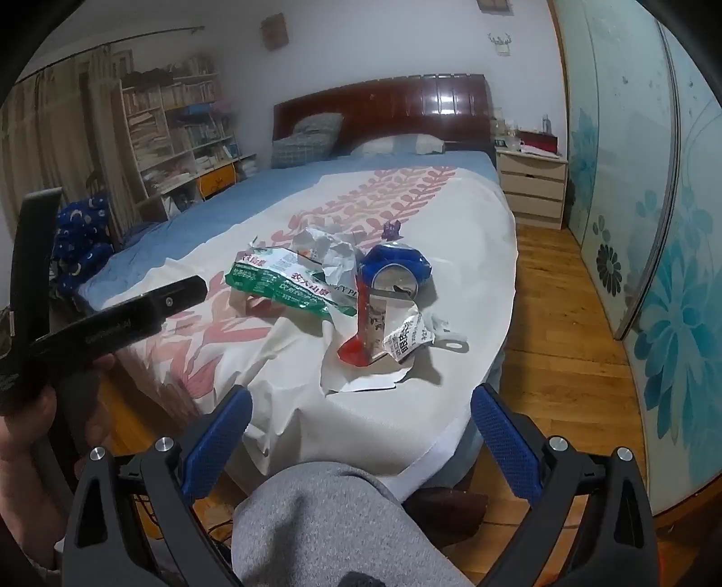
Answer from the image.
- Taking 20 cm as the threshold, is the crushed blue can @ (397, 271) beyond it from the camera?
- Yes.
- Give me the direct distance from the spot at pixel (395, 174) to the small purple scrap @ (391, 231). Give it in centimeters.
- That's roughly 65.2 cm.
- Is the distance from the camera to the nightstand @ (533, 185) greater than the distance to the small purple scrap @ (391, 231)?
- Yes.
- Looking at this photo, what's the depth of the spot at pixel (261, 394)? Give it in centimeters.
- Around 22.3 cm.
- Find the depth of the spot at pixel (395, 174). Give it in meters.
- Roughly 1.023 m.
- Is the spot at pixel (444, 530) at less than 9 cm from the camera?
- No.
